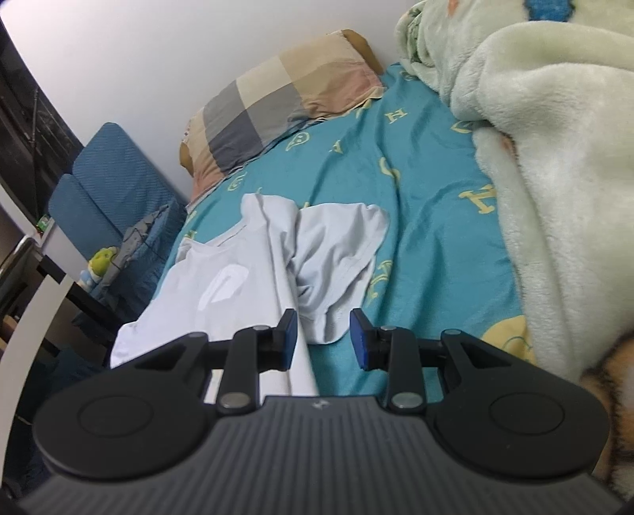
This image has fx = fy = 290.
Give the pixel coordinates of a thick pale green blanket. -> (555, 159)
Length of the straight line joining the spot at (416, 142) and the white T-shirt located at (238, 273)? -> 34.0 cm.
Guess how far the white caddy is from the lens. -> Can't see any white caddy.
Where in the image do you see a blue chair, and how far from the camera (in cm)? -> (115, 190), 115.1 cm
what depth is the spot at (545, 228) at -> 11.7 cm.
